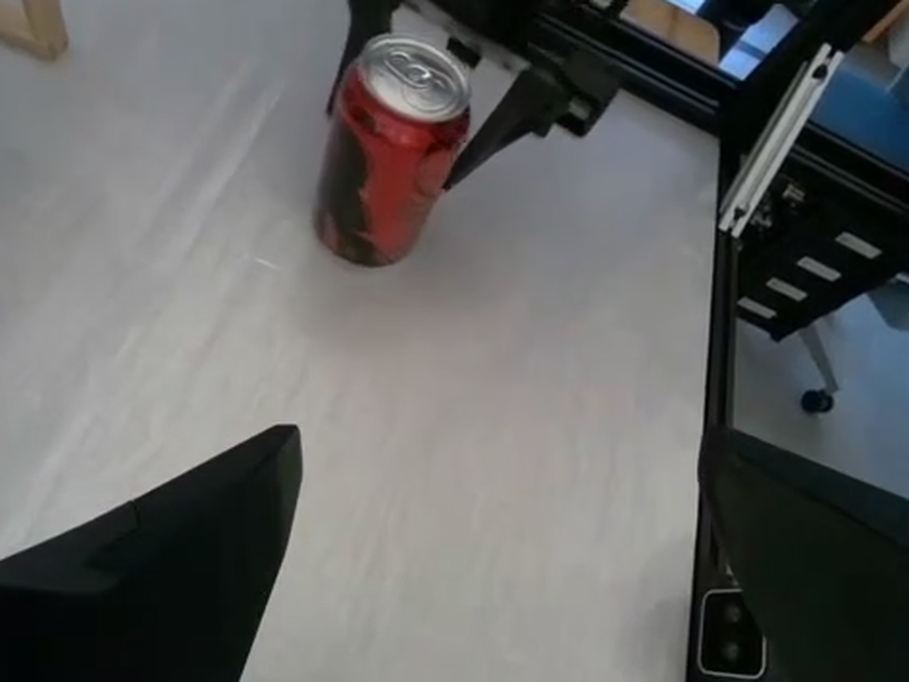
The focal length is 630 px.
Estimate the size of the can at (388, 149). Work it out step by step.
Real size ≈ 12.5 cm
Endpoints: (348, 258), (428, 45)
Apparent size = √((428 - 348)² + (258 - 45)²) = 228 px
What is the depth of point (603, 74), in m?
0.331
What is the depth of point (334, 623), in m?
0.292
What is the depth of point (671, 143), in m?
0.535
